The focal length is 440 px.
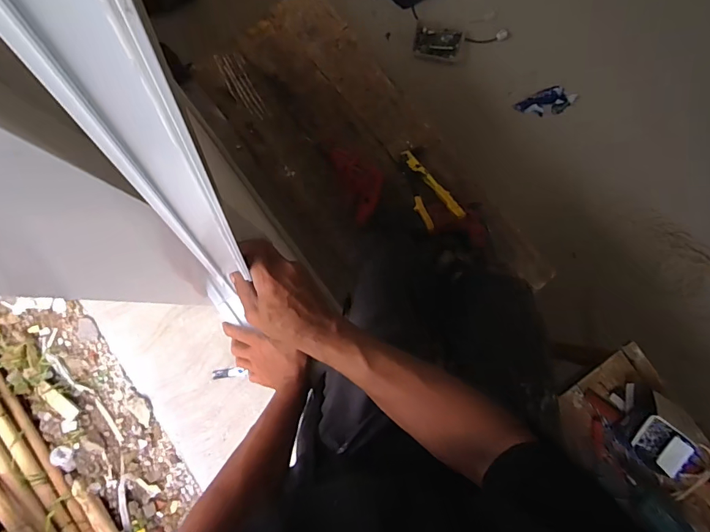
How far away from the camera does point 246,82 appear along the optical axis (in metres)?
1.23

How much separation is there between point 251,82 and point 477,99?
123.5cm

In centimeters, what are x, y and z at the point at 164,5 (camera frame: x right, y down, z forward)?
(-76.9, -105.3, 177.4)

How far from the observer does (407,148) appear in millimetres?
1197

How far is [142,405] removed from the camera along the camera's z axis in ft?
6.47

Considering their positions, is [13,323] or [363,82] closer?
[363,82]

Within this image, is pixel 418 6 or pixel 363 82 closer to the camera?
pixel 363 82

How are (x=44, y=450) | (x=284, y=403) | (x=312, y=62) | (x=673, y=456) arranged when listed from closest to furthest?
(x=284, y=403) → (x=673, y=456) → (x=312, y=62) → (x=44, y=450)

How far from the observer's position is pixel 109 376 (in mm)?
1982

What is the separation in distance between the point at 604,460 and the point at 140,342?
1.86 m

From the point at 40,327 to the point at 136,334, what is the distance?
16.57 inches

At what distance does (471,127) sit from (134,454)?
2160 mm

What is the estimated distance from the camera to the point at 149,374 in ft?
6.54

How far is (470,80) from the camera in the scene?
6.572 feet

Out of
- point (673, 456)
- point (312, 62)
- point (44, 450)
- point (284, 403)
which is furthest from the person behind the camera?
point (44, 450)

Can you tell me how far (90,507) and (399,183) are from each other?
5.598 ft

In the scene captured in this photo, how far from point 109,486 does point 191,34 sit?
1.98 m

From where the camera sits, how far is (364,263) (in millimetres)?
1199

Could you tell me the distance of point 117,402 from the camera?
196.5 cm

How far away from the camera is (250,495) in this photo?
47.2 centimetres

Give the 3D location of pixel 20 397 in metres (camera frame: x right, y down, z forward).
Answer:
(-1.450, 0.572, 1.901)

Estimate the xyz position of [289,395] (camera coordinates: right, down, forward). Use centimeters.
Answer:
(-8.3, 16.5, 55.8)

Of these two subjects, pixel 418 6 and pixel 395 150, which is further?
pixel 418 6
